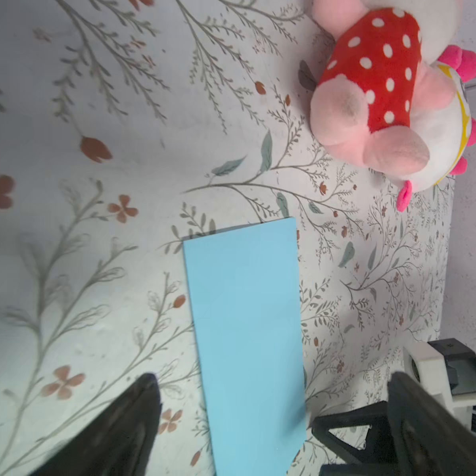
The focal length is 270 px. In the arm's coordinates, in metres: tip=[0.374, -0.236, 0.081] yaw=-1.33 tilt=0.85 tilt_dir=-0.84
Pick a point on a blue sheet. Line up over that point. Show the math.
Blue sheet: at (242, 265)
Going straight down, the gripper lands at: (172, 321)
Gap right in the image ≈ 0.050 m
Gap up in the image ≈ 0.023 m
Image right, in the arm's axes = (cos(yaw), sin(yaw)) = (cos(-1.33), sin(-1.33)) = (0.238, -0.971)
Image up, in the arm's axes = (-sin(yaw), cos(yaw)) = (0.971, 0.238)
Move = gap right · image right + gap up · image up = 0.050 · (0.238, -0.971) + 0.023 · (0.971, 0.238) = (0.034, -0.043) m
Goal = tip + move = (0.374, -0.236) + (0.034, -0.043) = (0.408, -0.279) m
Length of the move = √(0.034² + (-0.043)²) = 0.055 m
Lined up already (within 0.02 m)? 0.055 ≥ 0.02, so no
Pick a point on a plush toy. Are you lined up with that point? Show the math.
Plush toy: at (448, 129)
Going straight down, the gripper lands at: (172, 321)
Gap right in the image ≈ 0.223 m
Gap up in the image ≈ 0.125 m
Image right, in the arm's axes = (cos(yaw), sin(yaw)) = (cos(-1.33), sin(-1.33)) = (0.238, -0.971)
Image up, in the arm's axes = (-sin(yaw), cos(yaw)) = (0.971, 0.238)
Move = gap right · image right + gap up · image up = 0.223 · (0.238, -0.971) + 0.125 · (0.971, 0.238) = (0.174, -0.187) m
Goal = tip + move = (0.374, -0.236) + (0.174, -0.187) = (0.548, -0.423) m
Length of the move = √(0.174² + (-0.187)²) = 0.255 m
Lined up (within 0.02 m)? 0.255 ≥ 0.02, so no
